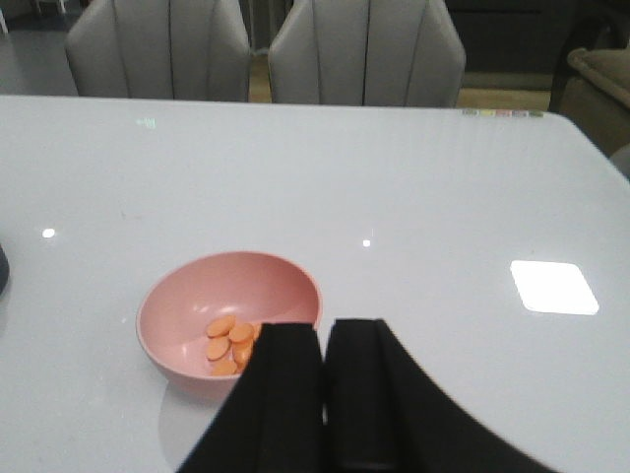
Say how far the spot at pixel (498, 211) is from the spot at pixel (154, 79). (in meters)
1.090 meters
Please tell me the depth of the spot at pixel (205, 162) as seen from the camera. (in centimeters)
68.5 centimeters
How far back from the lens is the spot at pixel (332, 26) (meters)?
1.229 meters
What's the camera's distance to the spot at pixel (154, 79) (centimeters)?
135.4 centimeters
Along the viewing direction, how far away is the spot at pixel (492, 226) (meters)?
0.552 meters
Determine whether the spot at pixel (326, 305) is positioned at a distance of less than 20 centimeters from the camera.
No
